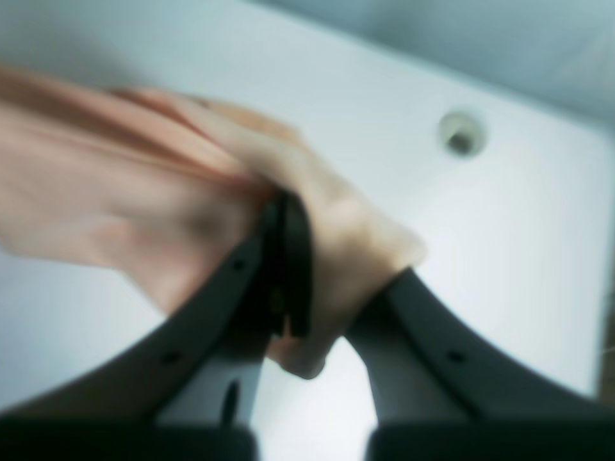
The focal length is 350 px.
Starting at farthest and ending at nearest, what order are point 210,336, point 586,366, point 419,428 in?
point 586,366 > point 210,336 > point 419,428

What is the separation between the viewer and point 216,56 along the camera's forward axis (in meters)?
0.439

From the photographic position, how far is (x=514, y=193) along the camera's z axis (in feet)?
1.447

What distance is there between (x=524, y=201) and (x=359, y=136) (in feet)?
0.743

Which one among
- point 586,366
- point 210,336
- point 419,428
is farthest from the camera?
point 586,366

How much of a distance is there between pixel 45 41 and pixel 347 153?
15.03 inches

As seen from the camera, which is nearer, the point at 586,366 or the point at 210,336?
the point at 210,336

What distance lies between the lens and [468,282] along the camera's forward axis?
40.7 centimetres

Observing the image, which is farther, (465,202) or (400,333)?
(465,202)

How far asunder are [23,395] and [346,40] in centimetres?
54.1

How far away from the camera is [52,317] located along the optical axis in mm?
359

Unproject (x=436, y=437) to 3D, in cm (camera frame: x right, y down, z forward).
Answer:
(1.4, 2.2, 3.7)

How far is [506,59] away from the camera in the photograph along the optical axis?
0.490 meters

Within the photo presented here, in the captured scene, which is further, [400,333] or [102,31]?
[102,31]

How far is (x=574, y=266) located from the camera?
427 millimetres

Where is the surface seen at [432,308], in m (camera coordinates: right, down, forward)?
(0.025, 0.016, 0.070)

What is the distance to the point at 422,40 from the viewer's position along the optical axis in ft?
1.631

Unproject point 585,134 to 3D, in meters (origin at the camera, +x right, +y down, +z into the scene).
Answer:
(0.388, -0.134, 0.476)

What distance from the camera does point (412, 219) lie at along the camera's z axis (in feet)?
1.364

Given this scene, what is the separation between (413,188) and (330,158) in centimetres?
10.7

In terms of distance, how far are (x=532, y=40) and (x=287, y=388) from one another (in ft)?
1.766

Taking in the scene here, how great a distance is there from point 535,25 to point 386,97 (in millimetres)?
213

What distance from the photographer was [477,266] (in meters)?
0.413
